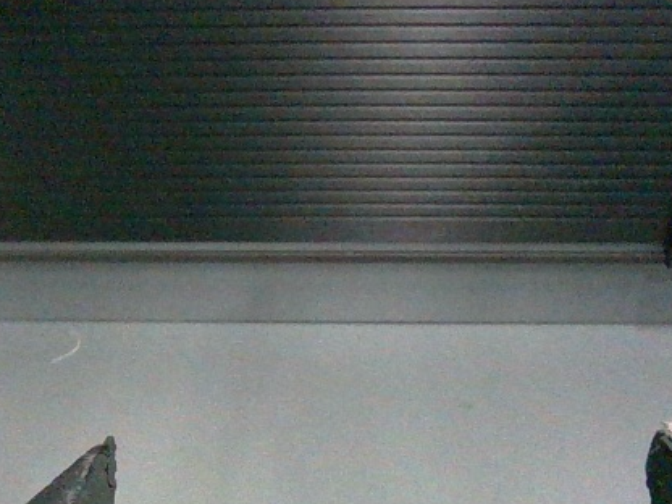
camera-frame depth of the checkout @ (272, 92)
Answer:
Roughly 99.0 centimetres.
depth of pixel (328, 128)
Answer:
Roughly 101.6 centimetres.
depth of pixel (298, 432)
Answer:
Roughly 93.1 centimetres.
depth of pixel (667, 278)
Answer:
Roughly 114.7 centimetres.
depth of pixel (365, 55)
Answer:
Roughly 96.6 centimetres.
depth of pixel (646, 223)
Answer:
Roughly 105.7 centimetres.
